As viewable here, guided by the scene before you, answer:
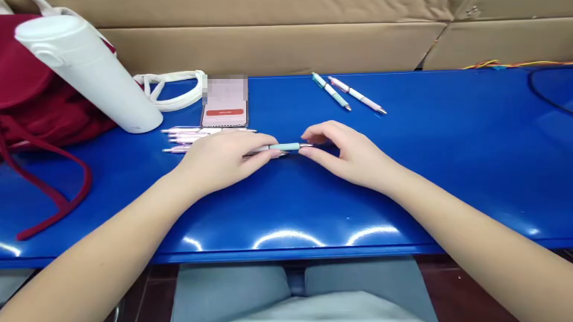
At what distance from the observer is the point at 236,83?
1.383 feet

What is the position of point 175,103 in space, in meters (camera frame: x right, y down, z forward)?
(-0.197, -0.135, 0.386)

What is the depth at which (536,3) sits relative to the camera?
366 mm

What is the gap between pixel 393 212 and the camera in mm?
315

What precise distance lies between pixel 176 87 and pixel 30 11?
0.821 ft

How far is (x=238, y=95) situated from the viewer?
40.8cm

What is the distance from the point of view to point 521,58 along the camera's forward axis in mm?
489

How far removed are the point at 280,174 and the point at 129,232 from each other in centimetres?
17.1

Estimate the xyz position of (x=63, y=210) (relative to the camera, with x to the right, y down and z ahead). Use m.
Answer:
(-0.272, 0.079, 0.289)

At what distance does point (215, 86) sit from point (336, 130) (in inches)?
10.91

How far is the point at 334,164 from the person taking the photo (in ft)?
0.926

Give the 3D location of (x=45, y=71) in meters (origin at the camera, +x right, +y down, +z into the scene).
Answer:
(-0.281, -0.135, 0.229)

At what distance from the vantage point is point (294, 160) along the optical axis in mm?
323

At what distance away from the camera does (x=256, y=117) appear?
0.384 metres

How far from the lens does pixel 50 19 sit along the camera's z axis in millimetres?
179
